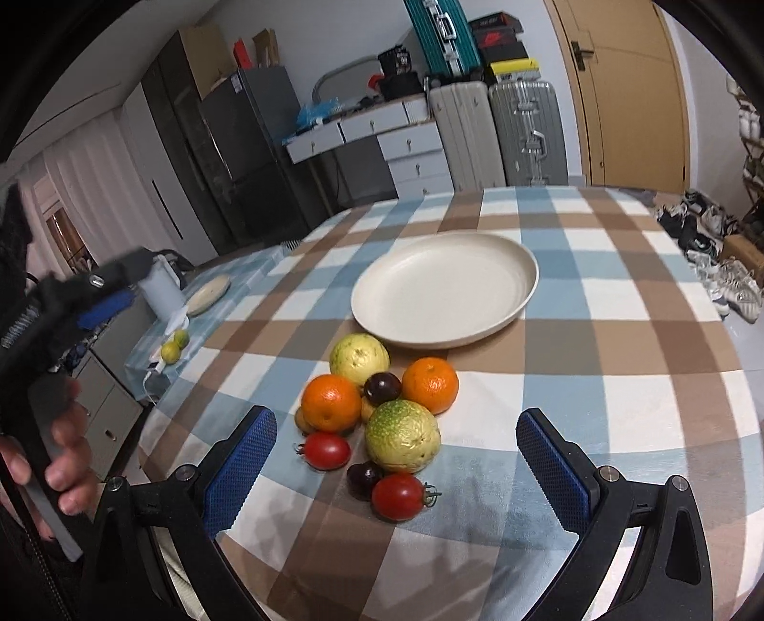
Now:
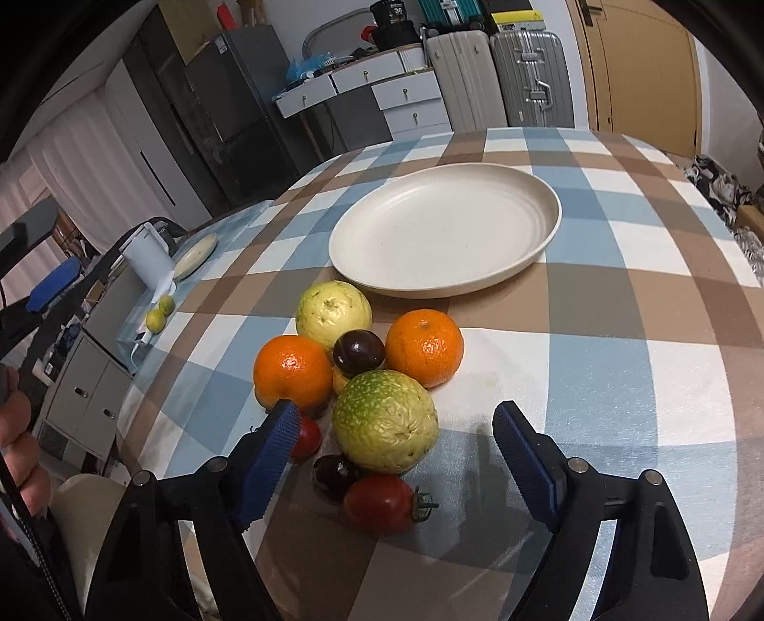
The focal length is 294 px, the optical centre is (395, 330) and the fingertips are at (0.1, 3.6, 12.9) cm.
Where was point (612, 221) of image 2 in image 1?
[585, 279]
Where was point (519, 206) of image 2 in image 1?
[506, 271]
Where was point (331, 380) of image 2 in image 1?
[360, 408]
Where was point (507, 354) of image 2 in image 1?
[491, 390]
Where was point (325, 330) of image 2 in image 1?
[356, 372]
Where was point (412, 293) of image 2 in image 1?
[420, 344]
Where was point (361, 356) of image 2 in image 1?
[385, 390]
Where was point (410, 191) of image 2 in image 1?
[417, 256]
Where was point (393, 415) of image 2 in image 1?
[411, 428]
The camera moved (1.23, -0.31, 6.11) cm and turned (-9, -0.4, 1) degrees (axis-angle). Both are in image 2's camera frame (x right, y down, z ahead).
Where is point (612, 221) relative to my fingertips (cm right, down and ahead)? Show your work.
Same point in image 1: (585, 279)
Lens distortion: too large to triangulate
Depth by eye: about 20.6 cm
Right of the camera: about 20.4 cm
Down from the camera: about -10.3 cm
From the fingertips = (right, down, depth) - fingertips = (20.4, -10.3, 20.6) - (0.1, 3.6, 12.9) = (20.3, -13.9, 7.7) cm
Would closing now pinch that exact spot? no
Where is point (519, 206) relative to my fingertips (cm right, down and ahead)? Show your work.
Same point in image 1: (506, 271)
Lens distortion: too large to triangulate
Depth by eye: about 24.7 cm
Right of the camera: about 11.9 cm
Down from the camera: about -11.9 cm
From the fingertips = (right, down, depth) - fingertips = (11.9, -11.9, 24.7) - (0.1, 3.6, 12.9) = (11.8, -15.5, 11.8) cm
Would closing now pinch that exact spot? no
